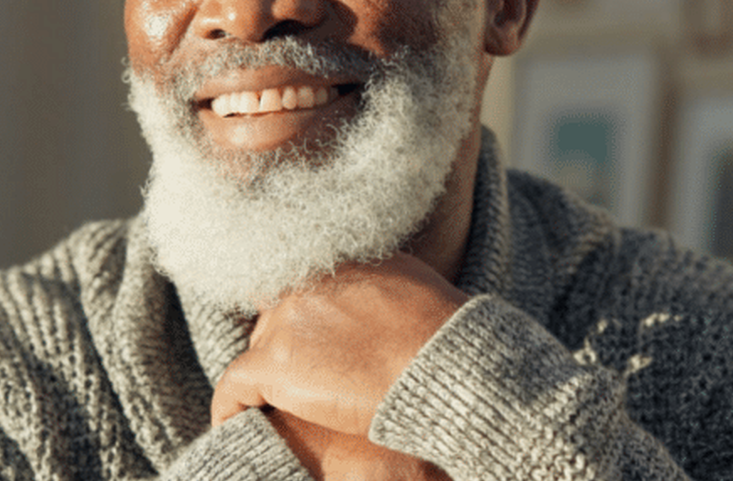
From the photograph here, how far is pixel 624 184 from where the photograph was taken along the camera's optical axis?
4.21 metres

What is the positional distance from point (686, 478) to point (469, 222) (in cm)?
30

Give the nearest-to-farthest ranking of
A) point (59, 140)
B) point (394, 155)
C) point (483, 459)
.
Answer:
point (483, 459), point (394, 155), point (59, 140)

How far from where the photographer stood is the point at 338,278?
0.93 meters

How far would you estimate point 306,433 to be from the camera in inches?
34.8

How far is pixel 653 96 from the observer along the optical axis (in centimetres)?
419

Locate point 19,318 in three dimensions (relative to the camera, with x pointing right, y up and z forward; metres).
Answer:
(-0.24, -0.06, 1.08)

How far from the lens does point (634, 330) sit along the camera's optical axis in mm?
1061

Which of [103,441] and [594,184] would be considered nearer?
[103,441]

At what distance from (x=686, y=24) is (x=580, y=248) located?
3266 mm

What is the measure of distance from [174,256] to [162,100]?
0.10 meters

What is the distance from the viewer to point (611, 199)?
13.9 feet

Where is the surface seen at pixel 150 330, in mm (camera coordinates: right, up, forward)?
(-148, -62, 1044)

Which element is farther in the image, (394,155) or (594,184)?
(594,184)

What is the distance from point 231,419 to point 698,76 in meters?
3.48

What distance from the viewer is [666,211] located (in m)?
4.18

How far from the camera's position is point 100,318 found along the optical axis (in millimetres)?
1074

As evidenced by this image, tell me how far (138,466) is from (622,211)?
331 centimetres

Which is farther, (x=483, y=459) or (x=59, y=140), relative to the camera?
(x=59, y=140)

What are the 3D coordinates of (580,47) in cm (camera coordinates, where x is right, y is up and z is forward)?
(62, 56, 433)

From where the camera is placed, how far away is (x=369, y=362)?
0.86 m

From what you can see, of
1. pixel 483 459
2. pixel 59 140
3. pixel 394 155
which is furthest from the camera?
pixel 59 140

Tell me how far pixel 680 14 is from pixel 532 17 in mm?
3241
